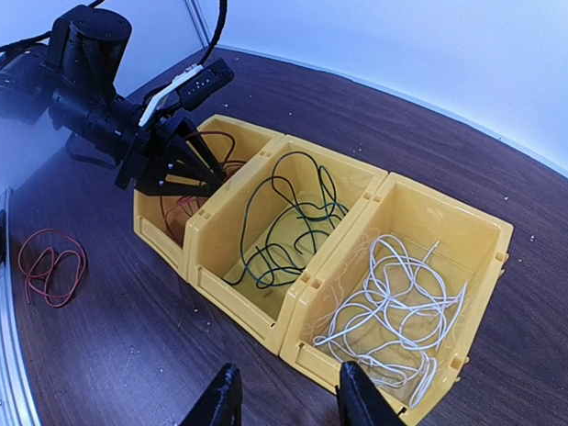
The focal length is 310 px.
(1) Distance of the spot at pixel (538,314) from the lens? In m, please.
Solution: Roughly 0.220 meters from the viewpoint.
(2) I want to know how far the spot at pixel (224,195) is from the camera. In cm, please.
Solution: About 29.2 centimeters.
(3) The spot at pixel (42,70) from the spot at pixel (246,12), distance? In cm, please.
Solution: Straight line: 55.2 centimeters.
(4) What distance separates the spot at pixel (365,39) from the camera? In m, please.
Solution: Maybe 0.456 meters.
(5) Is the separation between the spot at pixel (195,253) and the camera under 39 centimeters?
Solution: yes
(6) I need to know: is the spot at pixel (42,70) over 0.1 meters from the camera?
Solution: yes
